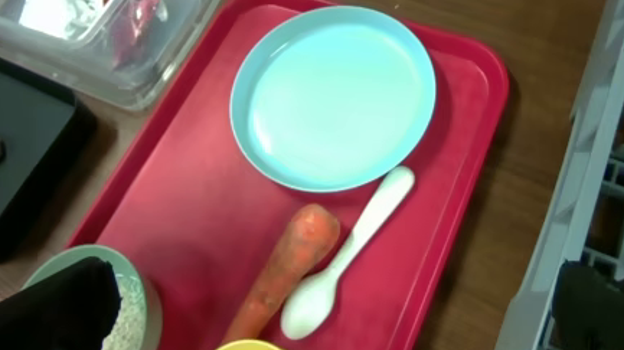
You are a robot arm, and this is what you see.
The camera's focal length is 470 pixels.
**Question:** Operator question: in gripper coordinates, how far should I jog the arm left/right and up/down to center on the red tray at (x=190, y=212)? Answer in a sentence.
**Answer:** The alignment correction needed for the red tray at (x=190, y=212) in the end effector's frame is 12.6 cm to the left and 18.0 cm down.

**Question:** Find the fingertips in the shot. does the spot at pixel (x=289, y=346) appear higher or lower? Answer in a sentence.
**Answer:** The spot at pixel (x=289, y=346) is lower in the shot.

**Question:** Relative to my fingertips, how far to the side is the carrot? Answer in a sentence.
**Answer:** Compared with the fingertips, the carrot sits off to the side by 1.7 cm to the left.

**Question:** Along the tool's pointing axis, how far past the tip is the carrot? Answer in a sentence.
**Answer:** Only counting the approach direction, the carrot is forward of the fingertip plane by 20.1 cm.

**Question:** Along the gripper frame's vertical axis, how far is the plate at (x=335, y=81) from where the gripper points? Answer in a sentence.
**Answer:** For the arm to point straight at the plate at (x=335, y=81), its up/down shift in the gripper's frame is 8.4 cm down.

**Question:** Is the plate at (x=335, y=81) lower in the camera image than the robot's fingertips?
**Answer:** No.

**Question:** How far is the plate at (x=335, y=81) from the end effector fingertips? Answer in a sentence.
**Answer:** The plate at (x=335, y=81) lies roughly 34.6 cm from the fingertips.

